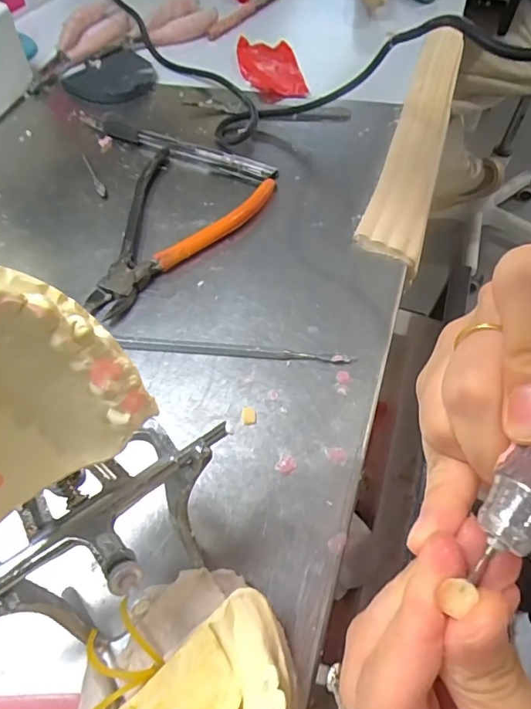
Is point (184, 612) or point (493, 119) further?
point (493, 119)

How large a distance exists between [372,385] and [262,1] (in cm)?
41.4

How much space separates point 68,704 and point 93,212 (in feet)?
0.896

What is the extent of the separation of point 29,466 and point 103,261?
0.201 m

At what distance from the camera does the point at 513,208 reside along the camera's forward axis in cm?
152.9

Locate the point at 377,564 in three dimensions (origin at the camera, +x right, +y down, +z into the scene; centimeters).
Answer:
(7.5, 14.1, 32.6)

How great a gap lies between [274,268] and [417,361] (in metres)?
0.198

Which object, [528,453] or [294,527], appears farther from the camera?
[294,527]

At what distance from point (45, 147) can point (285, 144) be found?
6.95 inches

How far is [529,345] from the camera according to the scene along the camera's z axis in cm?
12.1

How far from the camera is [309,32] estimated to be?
0.492 metres

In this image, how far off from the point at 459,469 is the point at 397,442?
0.267 metres

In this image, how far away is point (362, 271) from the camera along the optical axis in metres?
0.314

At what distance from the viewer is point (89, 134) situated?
36.9 cm

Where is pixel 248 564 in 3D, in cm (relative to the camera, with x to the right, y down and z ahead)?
(-0.7, 9.3, 21.4)

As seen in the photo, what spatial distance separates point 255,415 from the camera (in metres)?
0.252

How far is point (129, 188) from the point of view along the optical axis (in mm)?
342

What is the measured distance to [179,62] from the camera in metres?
0.426

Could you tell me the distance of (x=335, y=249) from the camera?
0.323 m

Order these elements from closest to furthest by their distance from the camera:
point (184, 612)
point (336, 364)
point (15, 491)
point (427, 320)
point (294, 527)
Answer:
point (15, 491) → point (184, 612) → point (294, 527) → point (336, 364) → point (427, 320)

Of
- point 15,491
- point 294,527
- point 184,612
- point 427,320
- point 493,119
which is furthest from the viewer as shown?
point 493,119

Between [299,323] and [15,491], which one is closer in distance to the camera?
[15,491]

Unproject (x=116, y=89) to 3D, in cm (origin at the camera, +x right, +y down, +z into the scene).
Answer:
(-11.8, -20.9, 39.2)
